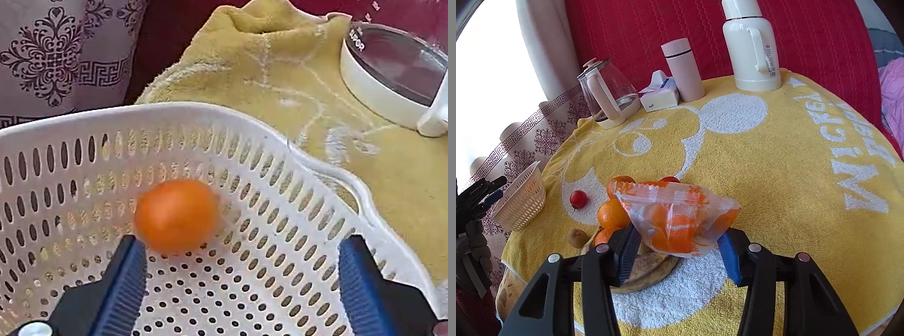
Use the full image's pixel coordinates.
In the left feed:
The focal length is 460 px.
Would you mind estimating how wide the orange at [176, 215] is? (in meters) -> About 0.045 meters, judging by the image.
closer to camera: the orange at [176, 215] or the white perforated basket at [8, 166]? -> The nearer one is the white perforated basket.
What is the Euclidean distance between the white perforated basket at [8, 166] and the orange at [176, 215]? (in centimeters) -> Straight line: 8.3 centimeters.
